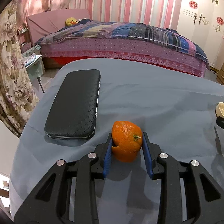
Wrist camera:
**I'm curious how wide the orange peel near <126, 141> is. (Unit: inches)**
1.1 in

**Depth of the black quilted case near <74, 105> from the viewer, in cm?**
14.9 cm

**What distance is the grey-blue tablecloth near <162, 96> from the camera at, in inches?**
7.4 in

